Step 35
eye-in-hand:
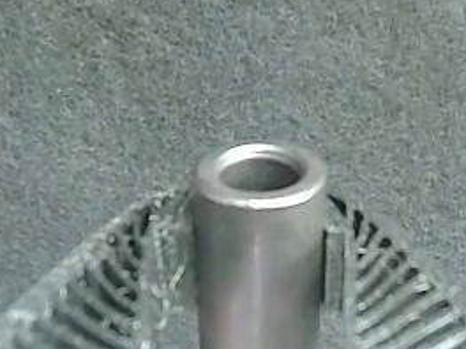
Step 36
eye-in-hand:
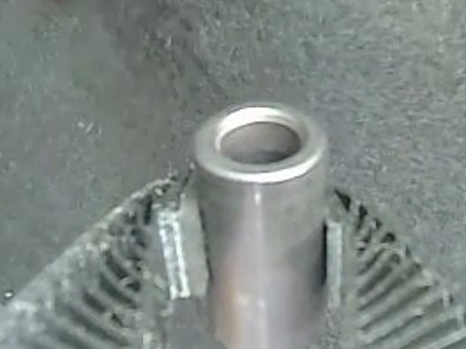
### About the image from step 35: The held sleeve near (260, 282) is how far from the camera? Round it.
approximately 5in

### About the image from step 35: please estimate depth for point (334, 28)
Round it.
approximately 7in

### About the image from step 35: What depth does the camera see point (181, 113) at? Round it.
approximately 7in

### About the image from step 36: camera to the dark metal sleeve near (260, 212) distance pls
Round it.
approximately 5in

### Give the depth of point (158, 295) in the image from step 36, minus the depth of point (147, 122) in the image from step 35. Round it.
-2in

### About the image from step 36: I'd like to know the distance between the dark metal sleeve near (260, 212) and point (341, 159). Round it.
approximately 3in

